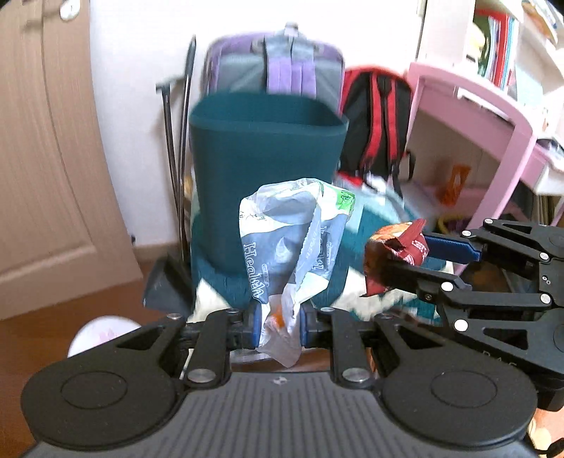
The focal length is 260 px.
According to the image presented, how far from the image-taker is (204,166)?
31.9 centimetres

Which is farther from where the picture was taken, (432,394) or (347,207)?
(347,207)

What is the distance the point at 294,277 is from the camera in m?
0.12

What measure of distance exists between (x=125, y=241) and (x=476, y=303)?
0.88 meters

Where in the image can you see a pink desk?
(494, 116)

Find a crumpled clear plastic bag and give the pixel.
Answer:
(293, 239)

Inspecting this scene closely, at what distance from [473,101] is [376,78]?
0.932 feet

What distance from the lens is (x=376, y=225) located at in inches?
24.85

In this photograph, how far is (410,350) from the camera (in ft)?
0.21

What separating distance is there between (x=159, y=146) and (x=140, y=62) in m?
0.26

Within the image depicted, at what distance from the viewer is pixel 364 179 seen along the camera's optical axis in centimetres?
74.2

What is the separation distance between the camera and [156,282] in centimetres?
85.0

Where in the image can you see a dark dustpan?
(166, 285)

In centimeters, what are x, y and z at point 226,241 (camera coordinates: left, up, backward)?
(8.0, -1.1, -41.2)

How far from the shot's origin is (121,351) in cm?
6.2

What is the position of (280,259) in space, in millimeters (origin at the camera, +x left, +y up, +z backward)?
(-1, -12, -129)

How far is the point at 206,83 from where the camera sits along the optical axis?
0.47 meters

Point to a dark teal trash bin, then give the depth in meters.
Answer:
(264,155), 0.304 meters

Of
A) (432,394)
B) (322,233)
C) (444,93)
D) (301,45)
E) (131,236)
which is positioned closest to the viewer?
(432,394)

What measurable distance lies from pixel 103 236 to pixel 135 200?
158mm

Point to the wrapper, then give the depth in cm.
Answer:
(395, 253), 14.1 cm

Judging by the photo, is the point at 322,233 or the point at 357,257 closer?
the point at 322,233
